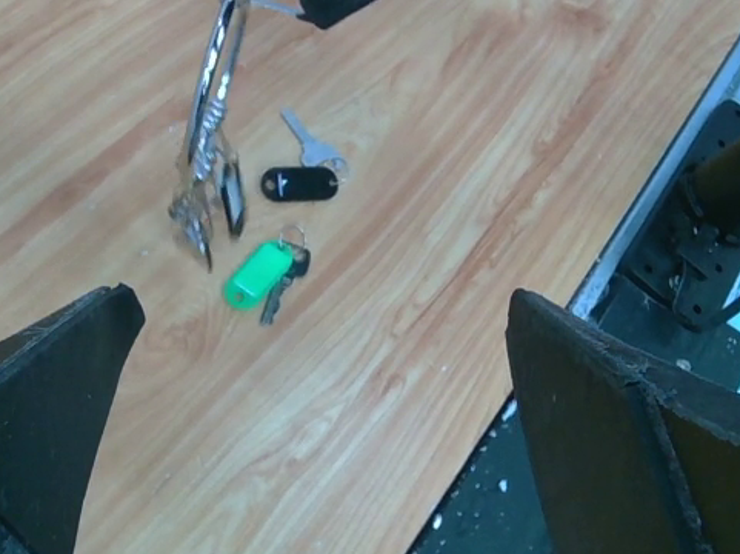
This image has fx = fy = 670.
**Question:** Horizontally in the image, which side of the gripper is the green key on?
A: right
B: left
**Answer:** B

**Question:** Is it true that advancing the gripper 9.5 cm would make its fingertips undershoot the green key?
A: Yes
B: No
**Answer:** A

